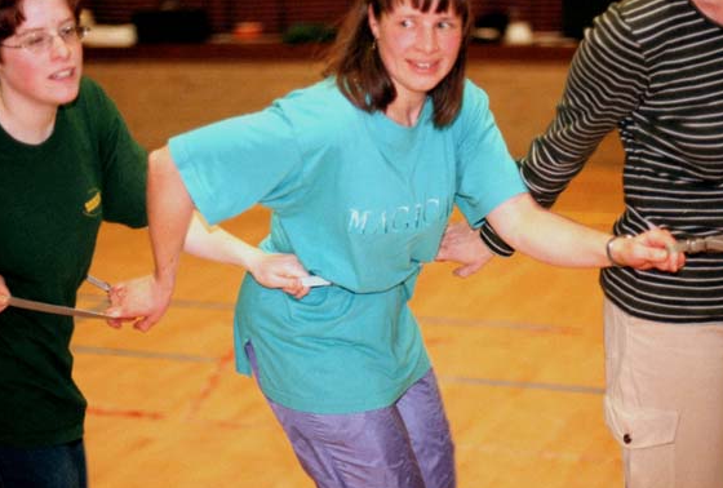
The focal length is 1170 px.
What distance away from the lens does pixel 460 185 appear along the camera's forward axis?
249 centimetres

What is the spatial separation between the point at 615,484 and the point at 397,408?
153 centimetres

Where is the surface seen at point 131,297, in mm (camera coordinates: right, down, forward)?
(-498, 116, 2531)

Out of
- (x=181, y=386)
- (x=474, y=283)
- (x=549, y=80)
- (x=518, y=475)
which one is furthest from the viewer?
(x=549, y=80)

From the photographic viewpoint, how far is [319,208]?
7.35 feet

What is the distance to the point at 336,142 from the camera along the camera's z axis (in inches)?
85.2

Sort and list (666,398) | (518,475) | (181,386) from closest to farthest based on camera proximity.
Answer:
(666,398) → (518,475) → (181,386)

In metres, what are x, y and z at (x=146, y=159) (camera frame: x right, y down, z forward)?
(-0.50, -0.20, 2.72)

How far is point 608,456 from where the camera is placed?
154 inches

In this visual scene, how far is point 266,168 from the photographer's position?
213 cm

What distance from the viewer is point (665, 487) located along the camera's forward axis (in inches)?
93.4

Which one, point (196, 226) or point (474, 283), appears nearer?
point (196, 226)

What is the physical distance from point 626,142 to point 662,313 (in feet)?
1.17

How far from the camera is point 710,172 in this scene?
2276 millimetres

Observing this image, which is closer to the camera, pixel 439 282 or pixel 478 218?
pixel 478 218

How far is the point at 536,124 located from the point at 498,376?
4.70 metres

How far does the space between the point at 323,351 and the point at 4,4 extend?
944mm

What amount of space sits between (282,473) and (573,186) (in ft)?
16.1

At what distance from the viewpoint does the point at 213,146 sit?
2126mm

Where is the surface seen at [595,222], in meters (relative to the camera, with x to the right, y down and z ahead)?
(1.43, -0.13, 7.12)

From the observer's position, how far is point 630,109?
2316 millimetres

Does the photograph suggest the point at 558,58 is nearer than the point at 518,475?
No

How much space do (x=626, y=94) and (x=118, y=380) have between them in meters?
3.07
